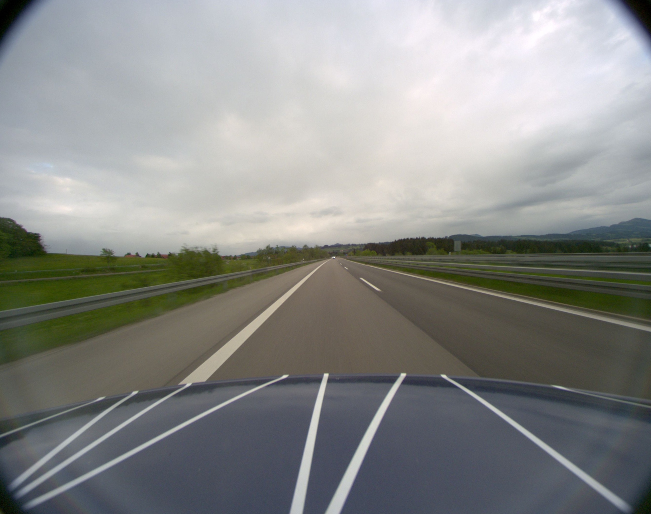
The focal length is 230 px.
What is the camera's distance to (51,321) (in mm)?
4364

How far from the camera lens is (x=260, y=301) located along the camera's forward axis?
29.2 feet

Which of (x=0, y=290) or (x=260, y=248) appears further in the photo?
(x=0, y=290)

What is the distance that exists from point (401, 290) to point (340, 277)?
7.66 metres

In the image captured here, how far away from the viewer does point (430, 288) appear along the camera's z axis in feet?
36.5

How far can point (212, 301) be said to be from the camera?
30.1 ft

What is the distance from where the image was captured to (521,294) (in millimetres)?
7996

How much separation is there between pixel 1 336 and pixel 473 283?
13.8 m

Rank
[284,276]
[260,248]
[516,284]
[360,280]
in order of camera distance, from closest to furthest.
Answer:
[516,284] < [360,280] < [284,276] < [260,248]

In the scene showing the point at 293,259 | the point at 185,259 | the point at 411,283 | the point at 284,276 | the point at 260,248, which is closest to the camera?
the point at 411,283

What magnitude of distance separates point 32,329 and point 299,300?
20.8ft

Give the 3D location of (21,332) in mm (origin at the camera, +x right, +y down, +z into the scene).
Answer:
(-5234, 1245, 3924)

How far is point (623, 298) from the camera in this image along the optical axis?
5357 millimetres

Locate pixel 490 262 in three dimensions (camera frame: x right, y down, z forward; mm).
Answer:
(10057, 179, 14019)

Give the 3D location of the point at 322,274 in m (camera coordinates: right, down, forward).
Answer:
(-0.44, 1.39, 21.67)

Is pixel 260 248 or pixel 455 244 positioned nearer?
pixel 455 244

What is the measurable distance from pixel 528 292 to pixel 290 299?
8.49m

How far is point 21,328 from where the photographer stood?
3.92 metres

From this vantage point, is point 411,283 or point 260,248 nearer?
point 411,283

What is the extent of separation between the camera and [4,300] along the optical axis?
67.0 m

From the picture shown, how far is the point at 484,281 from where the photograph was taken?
10350 mm

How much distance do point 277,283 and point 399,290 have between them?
7675mm

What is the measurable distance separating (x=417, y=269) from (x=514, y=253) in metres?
22.8
